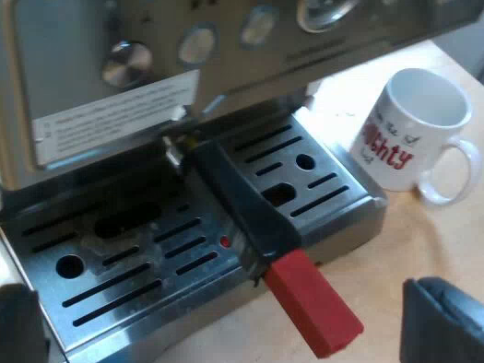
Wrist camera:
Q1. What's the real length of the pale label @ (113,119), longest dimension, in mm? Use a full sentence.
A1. At its longest, the pale label @ (113,119) measures roughly 69 mm.

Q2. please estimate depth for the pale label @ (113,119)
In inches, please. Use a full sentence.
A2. Relative to the camera, the pale label @ (113,119) sits at a depth of 8.5 in.

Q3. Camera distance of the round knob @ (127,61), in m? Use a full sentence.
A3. The round knob @ (127,61) sits 0.198 m from the camera.

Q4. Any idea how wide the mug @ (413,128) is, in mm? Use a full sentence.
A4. The mug @ (413,128) is approximately 104 mm in width.

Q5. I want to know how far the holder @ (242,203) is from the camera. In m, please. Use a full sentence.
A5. The holder @ (242,203) is at a depth of 0.266 m.

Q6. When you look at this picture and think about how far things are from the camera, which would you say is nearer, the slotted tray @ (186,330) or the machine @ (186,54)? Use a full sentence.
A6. Of the slotted tray @ (186,330) and the machine @ (186,54), the camera is closer to the machine.

